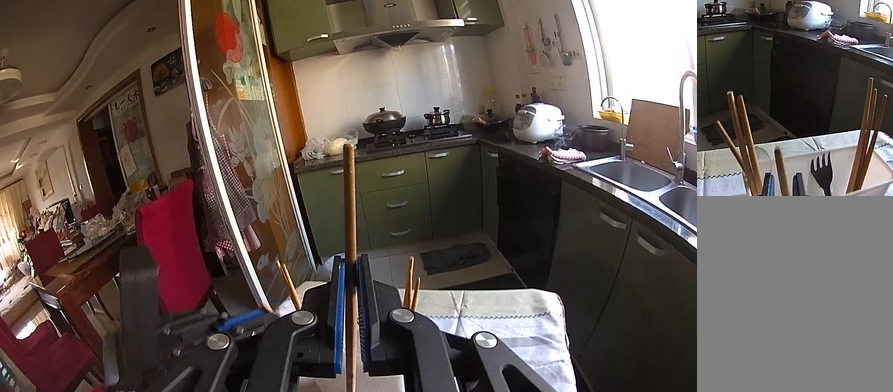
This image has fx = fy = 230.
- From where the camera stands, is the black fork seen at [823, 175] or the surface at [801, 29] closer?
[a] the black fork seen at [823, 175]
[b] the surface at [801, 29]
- a
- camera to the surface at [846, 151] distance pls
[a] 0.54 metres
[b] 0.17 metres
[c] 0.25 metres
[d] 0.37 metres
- c
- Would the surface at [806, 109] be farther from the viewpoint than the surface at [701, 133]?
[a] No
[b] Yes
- a
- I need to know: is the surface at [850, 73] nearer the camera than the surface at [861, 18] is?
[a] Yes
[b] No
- a
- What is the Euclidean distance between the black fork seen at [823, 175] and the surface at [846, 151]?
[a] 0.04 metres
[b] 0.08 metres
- a
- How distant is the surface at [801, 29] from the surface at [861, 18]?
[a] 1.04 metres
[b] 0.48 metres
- b
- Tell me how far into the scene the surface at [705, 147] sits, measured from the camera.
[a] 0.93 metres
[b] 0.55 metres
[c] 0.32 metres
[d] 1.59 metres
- d
